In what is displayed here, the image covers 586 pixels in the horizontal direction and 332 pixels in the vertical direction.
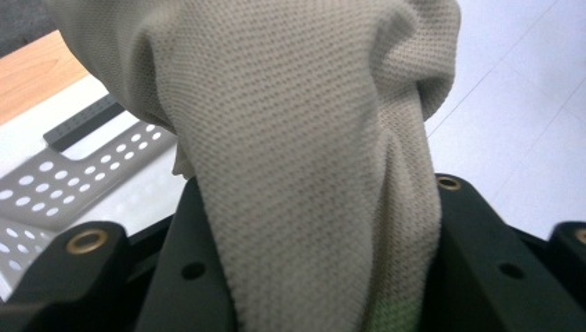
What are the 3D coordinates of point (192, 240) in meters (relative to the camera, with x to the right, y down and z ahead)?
(-0.021, 0.016, 0.064)

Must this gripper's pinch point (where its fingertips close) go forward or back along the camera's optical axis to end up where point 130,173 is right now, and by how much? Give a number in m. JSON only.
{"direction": "forward", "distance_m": 0.174}

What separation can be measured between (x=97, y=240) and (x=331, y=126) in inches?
2.18

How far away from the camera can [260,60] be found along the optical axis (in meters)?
0.059

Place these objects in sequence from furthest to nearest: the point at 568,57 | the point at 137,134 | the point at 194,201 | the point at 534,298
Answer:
the point at 568,57
the point at 137,134
the point at 194,201
the point at 534,298

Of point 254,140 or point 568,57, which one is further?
point 568,57

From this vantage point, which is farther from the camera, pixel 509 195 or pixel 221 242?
pixel 509 195

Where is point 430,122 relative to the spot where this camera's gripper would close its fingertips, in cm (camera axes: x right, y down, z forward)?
(15.1, -4.5, 23.1)

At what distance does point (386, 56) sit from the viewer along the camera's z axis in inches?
2.67

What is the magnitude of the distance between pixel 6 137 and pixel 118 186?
11.6 cm

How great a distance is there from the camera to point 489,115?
350mm

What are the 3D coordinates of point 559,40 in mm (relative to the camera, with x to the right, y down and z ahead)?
(360, -170, 403)

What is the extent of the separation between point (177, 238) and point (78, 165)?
0.244 m

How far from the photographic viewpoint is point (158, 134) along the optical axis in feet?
0.932

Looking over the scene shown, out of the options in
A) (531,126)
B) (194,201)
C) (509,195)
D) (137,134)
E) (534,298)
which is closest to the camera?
(534,298)

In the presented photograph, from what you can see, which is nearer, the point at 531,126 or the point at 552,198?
the point at 552,198

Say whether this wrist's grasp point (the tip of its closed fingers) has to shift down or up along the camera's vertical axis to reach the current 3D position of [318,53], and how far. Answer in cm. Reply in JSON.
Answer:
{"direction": "up", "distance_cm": 1.8}

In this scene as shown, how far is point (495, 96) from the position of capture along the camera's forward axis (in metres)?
0.360

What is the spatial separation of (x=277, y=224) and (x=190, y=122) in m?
0.027

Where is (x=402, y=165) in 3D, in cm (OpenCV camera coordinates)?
(2.4, 0.0, 6.6)

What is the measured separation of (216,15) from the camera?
0.199ft

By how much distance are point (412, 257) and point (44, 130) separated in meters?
0.352

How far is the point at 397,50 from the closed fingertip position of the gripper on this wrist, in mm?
49

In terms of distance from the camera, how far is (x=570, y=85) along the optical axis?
1.242ft

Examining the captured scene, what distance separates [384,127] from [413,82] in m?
0.014

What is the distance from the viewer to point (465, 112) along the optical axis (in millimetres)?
347

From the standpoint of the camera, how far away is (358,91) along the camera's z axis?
0.060 metres
